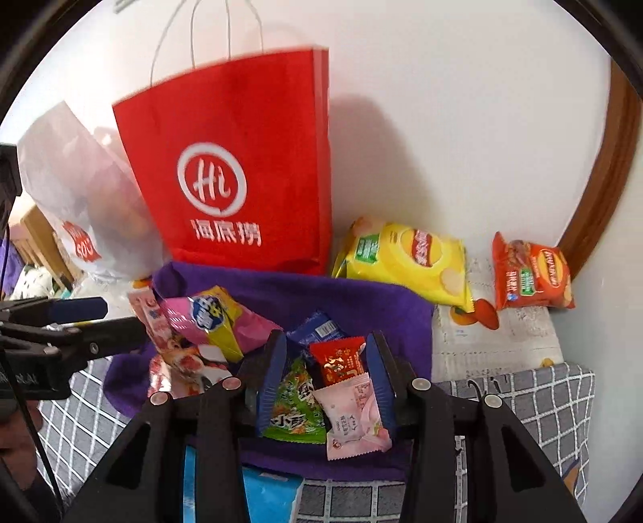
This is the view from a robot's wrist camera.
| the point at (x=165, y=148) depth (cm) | 19 |
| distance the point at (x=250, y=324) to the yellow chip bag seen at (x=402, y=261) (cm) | 19 |
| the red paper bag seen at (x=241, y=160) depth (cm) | 19 |
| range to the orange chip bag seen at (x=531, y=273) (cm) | 28 |
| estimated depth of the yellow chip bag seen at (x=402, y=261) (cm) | 30 |
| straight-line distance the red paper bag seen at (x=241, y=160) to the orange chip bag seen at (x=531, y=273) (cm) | 41 |
